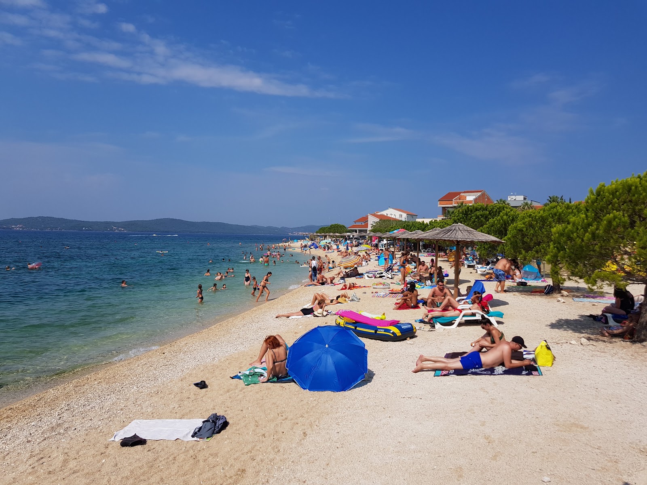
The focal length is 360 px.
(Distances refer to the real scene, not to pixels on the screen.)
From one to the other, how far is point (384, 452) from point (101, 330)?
1121cm

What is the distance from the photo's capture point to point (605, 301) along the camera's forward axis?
10.8 metres

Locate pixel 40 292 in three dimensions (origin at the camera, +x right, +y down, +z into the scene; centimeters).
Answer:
(-1525, 271, 1962)

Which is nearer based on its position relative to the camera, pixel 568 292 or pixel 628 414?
pixel 628 414

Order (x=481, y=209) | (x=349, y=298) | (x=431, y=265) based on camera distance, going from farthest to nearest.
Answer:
(x=481, y=209)
(x=431, y=265)
(x=349, y=298)

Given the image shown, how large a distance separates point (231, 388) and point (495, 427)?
13.6ft

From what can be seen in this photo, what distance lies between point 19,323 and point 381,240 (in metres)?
41.2

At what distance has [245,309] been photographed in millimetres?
15414

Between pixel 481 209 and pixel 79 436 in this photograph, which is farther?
pixel 481 209

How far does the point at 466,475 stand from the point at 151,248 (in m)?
73.6

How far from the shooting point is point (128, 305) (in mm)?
15992

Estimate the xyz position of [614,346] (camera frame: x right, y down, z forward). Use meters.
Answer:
(5.60, 2.01, 7.01)

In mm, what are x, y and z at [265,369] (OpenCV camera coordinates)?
(-1057, 2294, 6586)

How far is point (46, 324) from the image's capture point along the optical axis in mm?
12609

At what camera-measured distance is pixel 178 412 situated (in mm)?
5641

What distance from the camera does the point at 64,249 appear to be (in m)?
61.3

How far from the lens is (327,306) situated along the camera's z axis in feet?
41.9

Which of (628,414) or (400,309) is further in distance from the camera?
(400,309)

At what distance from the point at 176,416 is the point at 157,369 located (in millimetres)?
2738

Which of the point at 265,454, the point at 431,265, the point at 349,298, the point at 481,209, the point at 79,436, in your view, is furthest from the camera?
the point at 481,209

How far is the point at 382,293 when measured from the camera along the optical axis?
14.5 meters

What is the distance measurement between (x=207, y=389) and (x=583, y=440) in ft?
18.1

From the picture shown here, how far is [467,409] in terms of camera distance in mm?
4922
